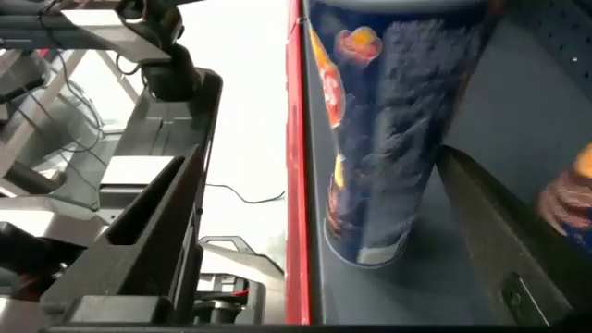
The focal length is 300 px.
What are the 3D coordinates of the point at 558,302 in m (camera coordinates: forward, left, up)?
(0.065, -0.057, -0.029)

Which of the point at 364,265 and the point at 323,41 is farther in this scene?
the point at 364,265

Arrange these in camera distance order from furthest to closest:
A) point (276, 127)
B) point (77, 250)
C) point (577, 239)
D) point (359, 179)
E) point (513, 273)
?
1. point (276, 127)
2. point (77, 250)
3. point (577, 239)
4. point (359, 179)
5. point (513, 273)

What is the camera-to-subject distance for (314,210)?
0.273 metres

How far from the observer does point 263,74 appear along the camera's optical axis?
181.4 centimetres

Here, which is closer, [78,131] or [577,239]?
[577,239]

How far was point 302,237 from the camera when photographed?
0.259 metres

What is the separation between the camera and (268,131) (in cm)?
156.4

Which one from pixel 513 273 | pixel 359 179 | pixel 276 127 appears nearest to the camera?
pixel 513 273

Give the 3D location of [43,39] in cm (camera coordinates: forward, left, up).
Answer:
(44.9, 37.7, 19.3)

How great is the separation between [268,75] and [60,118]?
1257 mm

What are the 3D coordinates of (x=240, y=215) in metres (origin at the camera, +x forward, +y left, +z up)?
(1.340, 0.236, -0.216)

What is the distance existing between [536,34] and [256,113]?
4.526ft

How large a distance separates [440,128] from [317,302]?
0.548 feet

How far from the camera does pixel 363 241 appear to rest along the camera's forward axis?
0.196 metres

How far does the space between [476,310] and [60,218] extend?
1.508ft

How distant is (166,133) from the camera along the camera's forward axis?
50.3cm

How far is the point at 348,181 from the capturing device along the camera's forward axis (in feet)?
0.501

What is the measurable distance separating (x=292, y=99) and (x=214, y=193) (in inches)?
45.18

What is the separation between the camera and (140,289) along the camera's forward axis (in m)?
0.076

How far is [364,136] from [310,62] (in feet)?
0.983

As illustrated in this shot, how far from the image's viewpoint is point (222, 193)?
4.685 ft
